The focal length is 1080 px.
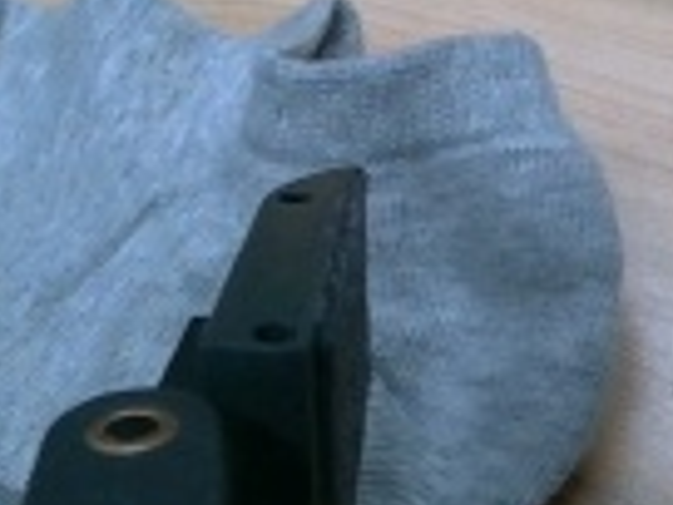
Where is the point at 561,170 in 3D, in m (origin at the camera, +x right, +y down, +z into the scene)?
(0.024, -0.009, 0.112)

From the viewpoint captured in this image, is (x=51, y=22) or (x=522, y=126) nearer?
(x=522, y=126)

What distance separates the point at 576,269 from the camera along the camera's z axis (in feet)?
0.365

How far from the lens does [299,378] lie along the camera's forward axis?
2.81 inches

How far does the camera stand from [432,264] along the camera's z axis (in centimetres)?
12.1

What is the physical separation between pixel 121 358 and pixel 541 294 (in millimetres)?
53

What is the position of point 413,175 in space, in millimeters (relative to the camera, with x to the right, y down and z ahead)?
(9, -9, 124)

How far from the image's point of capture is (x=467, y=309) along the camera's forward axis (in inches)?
4.57

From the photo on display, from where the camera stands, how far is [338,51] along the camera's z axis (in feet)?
0.525

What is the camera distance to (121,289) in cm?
14.2

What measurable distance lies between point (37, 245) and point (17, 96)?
0.120 feet

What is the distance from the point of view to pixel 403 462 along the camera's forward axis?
0.113 meters

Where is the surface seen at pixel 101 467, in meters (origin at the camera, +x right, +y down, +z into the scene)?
(-0.014, 0.013, 0.066)

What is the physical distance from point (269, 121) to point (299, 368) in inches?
2.92

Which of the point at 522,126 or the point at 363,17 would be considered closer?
the point at 522,126

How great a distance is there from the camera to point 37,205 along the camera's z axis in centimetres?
16.6

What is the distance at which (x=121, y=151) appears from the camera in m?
0.163

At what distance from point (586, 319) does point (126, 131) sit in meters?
0.082

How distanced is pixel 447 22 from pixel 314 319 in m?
0.112

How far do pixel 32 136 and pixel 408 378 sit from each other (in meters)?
0.087
